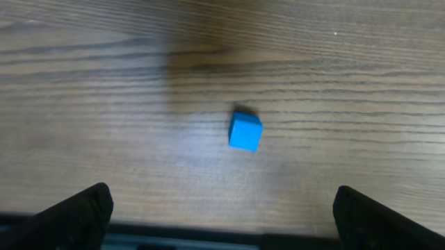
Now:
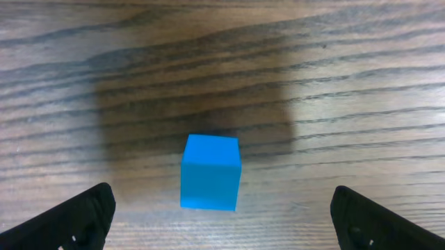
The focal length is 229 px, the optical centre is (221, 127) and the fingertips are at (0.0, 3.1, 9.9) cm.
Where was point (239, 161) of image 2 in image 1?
[261, 127]
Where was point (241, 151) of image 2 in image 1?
[260, 125]
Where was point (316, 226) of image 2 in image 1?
[296, 178]
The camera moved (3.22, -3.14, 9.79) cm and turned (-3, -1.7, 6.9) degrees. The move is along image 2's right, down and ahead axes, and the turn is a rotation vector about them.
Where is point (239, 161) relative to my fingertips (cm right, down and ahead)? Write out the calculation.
In image 1: (261, 127)
Lens distortion: small
With the camera's turn undone = (261, 127) rotated by (3, 1.7, -6.9) degrees = (267, 110)
Parallax in y = 110 − 161 = -51 px
Pixels from centre = 110 − 127 = -17 px
Depth = (focal length × move down − pixels from centre × move ahead) ÷ parallax = (229 × (-3.14) − (-17) × 9.79) ÷ (-51) = (-719.06 − (-166.43)) ÷ (-51) = -552.63 ÷ (-51) = 10.8 cm
Right of the camera = (x − centre x) × depth ÷ focal length = (239 − 221) × 10.8 ÷ 229 = 0.8 cm
Down from the camera = (y − centre y) × depth ÷ focal length = (161 − 127) × 10.8 ÷ 229 = 1.6 cm
From the fingertips = (right, down, depth) − fingertips = (0.8, 1.6, 10.8) − (0.0, 3.1, 9.9) = (0.8, -1.5, 0.9) cm
Between the fingers? maybe
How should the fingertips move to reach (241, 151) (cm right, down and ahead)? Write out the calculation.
In image 1: (260, 125)
Lens distortion: small
With the camera's turn undone = (260, 125) rotated by (3, 1.7, -6.9) degrees = (266, 108)
Parallax in y = 108 − 151 = -43 px
Pixels from centre = 108 − 127 = -19 px
Depth = (focal length × move down − pixels from centre × move ahead) ÷ parallax = (229 × (-3.14) − (-19) × 9.79) ÷ (-43) = (-719.06 − (-186.01)) ÷ (-43) = -533.05 ÷ (-43) = 12.4 cm
Right of the camera = (x − centre x) × depth ÷ focal length = (241 − 221) × 12.4 ÷ 229 = 1.1 cm
Down from the camera = (y − centre y) × depth ÷ focal length = (151 − 127) × 12.4 ÷ 229 = 1.3 cm
From the fingertips = (right, down, depth) − fingertips = (1.1, 1.3, 12.4) − (0.0, 3.1, 9.9) = (1.1, -1.8, 2.5) cm
Between the fingers? no
